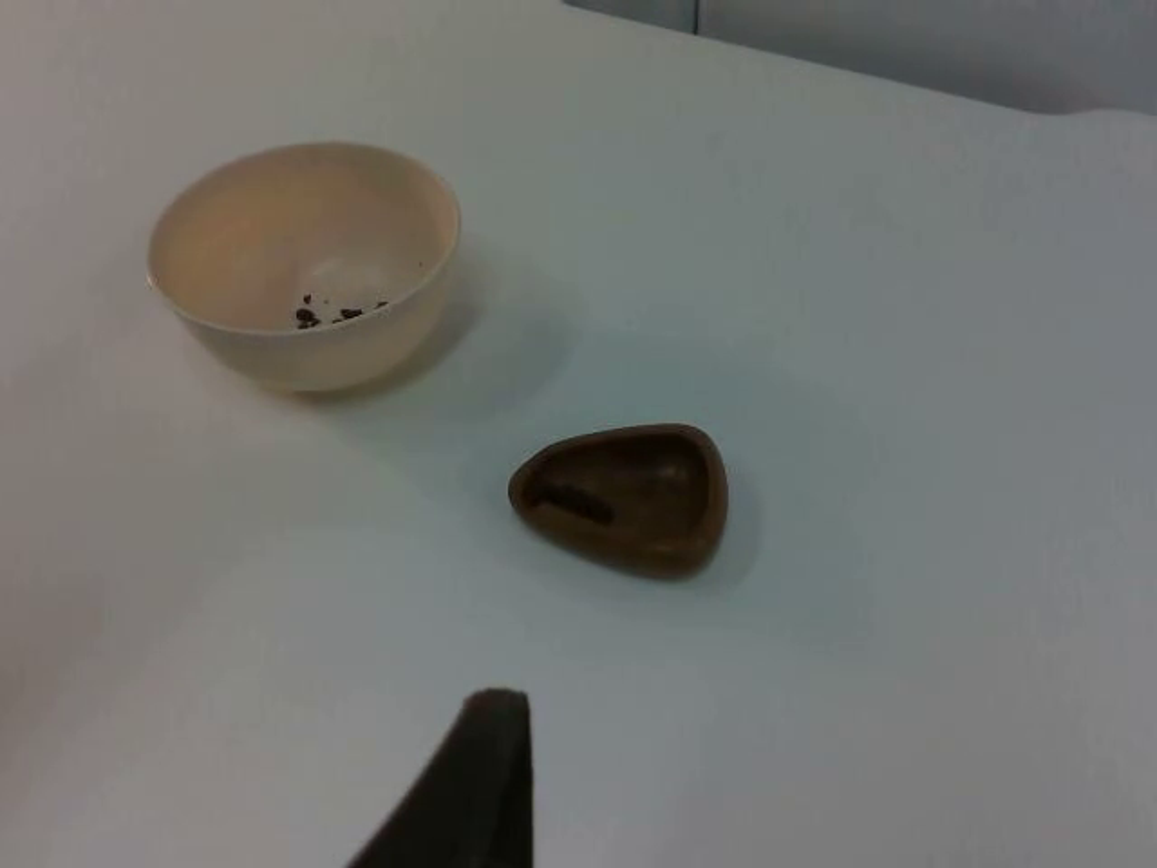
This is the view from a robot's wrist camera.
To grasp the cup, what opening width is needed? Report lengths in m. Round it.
0.06 m
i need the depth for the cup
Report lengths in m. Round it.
0.49 m
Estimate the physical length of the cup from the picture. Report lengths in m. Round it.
0.09 m
